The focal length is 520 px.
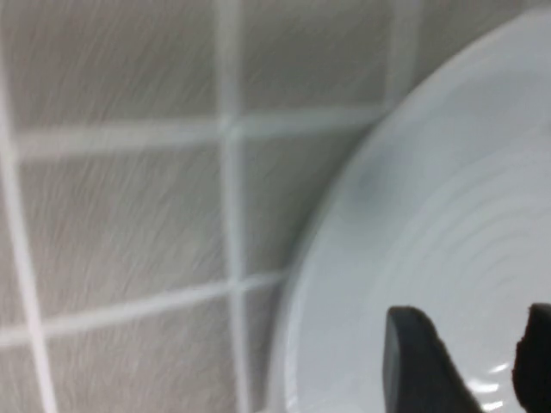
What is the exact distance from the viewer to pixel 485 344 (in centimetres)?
22.1

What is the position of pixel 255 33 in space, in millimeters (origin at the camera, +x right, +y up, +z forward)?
(-5, 53, 153)

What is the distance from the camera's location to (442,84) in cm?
19.5

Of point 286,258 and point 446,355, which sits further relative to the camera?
point 286,258

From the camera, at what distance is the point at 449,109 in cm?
19.8

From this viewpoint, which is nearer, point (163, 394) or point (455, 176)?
point (163, 394)

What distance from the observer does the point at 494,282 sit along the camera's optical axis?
0.220 meters

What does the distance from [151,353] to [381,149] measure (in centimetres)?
10.7

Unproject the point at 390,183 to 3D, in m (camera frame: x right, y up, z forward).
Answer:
(0.044, 0.011, 0.196)

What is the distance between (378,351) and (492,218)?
0.237 ft

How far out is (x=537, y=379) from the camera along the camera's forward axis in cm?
10.7

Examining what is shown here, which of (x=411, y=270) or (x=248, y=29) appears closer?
(x=248, y=29)

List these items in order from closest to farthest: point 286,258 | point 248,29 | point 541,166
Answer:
1. point 248,29
2. point 286,258
3. point 541,166

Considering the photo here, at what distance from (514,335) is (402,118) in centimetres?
11.0

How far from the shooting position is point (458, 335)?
0.216 meters

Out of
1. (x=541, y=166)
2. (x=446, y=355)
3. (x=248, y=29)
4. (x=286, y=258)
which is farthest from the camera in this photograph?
(x=541, y=166)

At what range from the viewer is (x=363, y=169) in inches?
7.46

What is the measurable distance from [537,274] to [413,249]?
0.065 metres

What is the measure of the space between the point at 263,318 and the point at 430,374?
10.3cm

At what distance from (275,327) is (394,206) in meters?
0.064

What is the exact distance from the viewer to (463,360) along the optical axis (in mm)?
218

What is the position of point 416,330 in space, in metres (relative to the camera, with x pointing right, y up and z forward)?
(0.027, -0.022, 0.097)

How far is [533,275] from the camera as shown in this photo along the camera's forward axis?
0.227m
